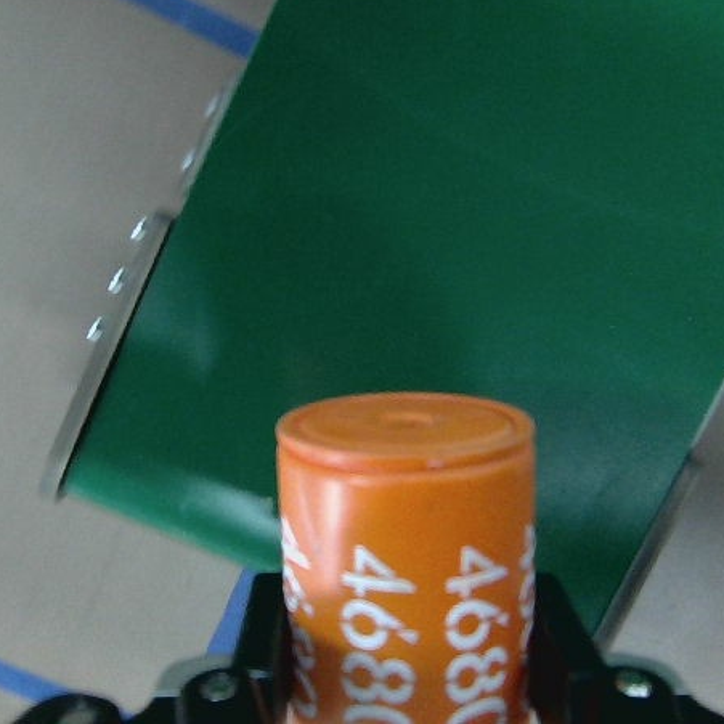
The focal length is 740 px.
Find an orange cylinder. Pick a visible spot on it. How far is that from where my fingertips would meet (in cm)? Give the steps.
Where the fingertips would meet: at (411, 608), depth ≈ 16.0 cm
Orange cylinder: at (408, 487), depth ≈ 12.3 cm
Ahead = object depth − fingertip depth = 12.3 − 16.0 = -3.7 cm
Right of the fingertips ≈ -0.3 cm
Down from the fingertips ≈ -3.4 cm
Straight-line distance = √(ahead² + right² + down²) = √((-3.7)² + (-0.3)² + (-3.4)²) = 5.0 cm
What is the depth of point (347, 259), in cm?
18.8
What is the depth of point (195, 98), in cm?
25.3
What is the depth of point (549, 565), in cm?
20.0
